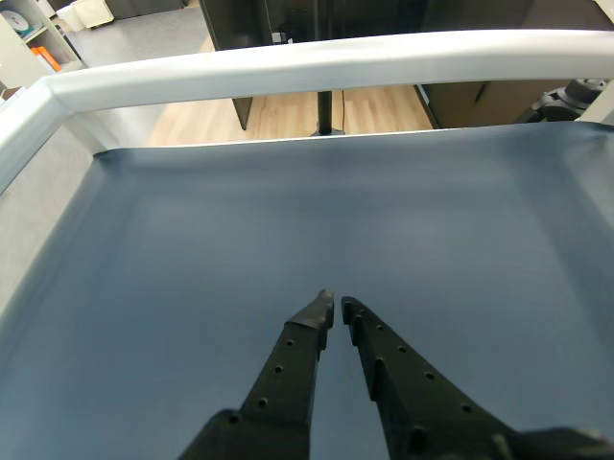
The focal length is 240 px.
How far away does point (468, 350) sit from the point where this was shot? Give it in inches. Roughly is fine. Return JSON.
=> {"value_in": 7}
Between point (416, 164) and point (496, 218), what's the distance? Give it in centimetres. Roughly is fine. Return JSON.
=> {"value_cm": 10}
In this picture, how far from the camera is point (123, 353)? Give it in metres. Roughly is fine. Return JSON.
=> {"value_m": 0.21}
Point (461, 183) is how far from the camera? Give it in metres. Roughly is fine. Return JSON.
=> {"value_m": 0.27}
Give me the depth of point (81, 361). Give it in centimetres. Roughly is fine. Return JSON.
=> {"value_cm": 21}
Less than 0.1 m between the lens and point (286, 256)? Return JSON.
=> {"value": false}
